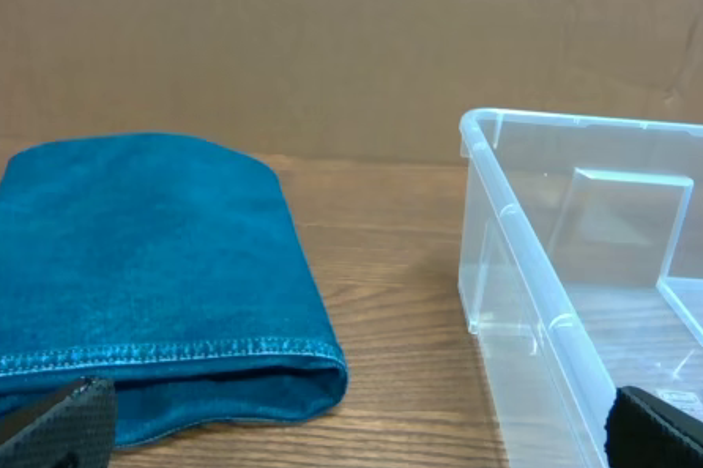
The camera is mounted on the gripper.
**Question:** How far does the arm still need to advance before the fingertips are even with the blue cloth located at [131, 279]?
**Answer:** 18.5 cm.

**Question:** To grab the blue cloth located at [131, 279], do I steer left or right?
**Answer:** Left.

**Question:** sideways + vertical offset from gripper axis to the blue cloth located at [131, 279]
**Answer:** Left by 13.5 cm and down by 8.9 cm.

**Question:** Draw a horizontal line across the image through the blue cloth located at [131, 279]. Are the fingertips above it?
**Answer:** No.

